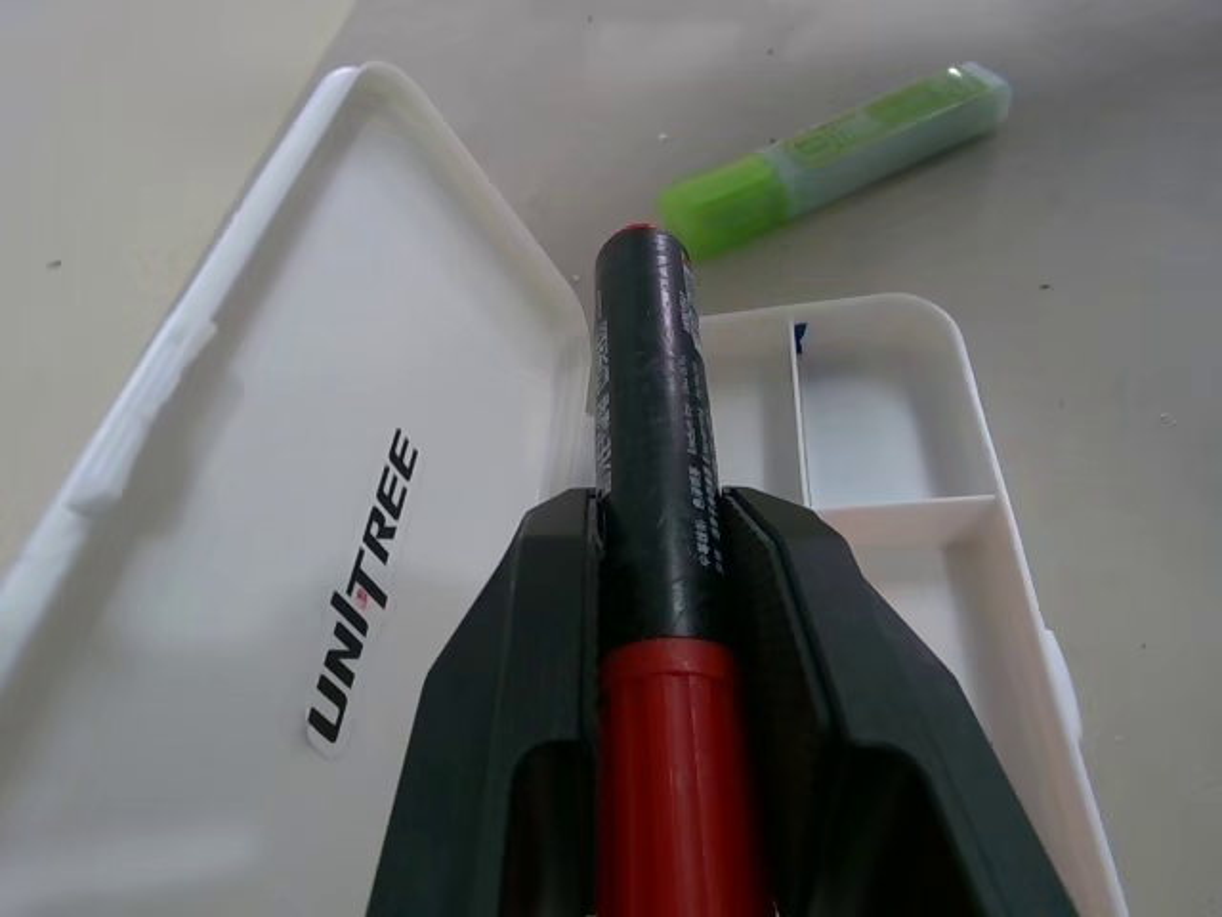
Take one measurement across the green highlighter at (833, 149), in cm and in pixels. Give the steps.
True span: about 2.2 cm
Edge pixels: (823, 125), (851, 190)
Apparent span = sqrt((851 - 823)^2 + (190 - 125)^2) = 71 px
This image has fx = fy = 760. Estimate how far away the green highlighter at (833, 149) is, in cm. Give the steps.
Depth = focal length * true span / apparent span = 760 * 2.2 / 71 = 23.5 cm
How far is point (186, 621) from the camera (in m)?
0.099
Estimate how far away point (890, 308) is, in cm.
18.8
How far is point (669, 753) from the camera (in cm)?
6.9
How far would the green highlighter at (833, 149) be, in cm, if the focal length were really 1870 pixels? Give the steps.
Depth = focal length * true span / apparent span = 1870 * 2.2 / 71 = 57.9 cm
